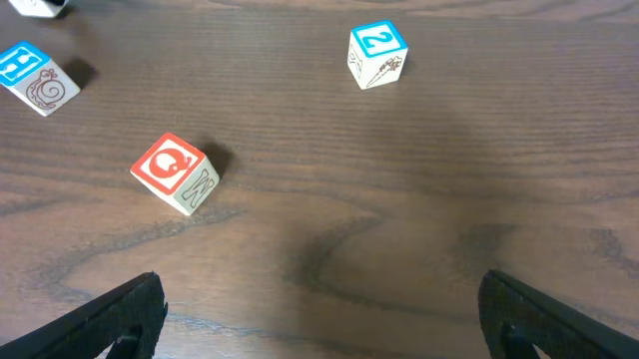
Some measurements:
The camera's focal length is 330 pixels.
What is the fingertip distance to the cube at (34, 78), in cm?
23.2 cm

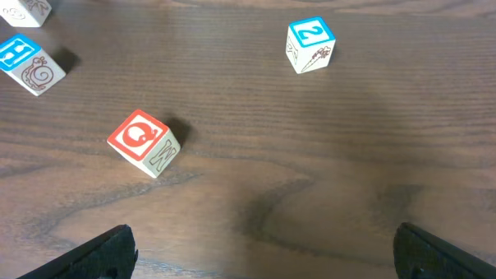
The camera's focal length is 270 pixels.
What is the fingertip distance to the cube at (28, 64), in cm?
23.2 cm

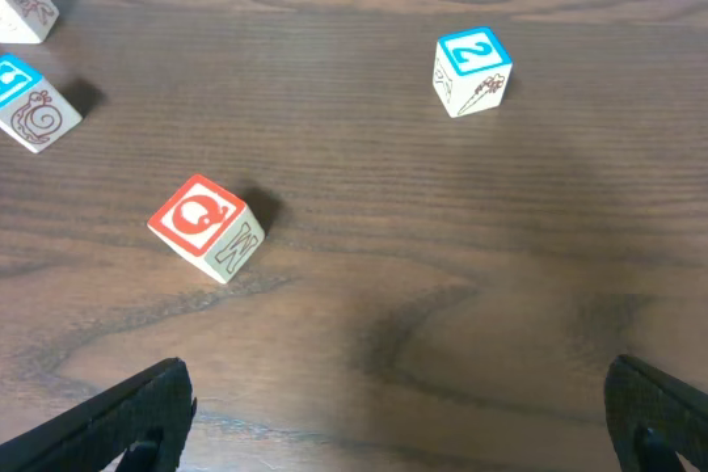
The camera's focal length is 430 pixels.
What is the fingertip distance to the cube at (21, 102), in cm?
23.2 cm

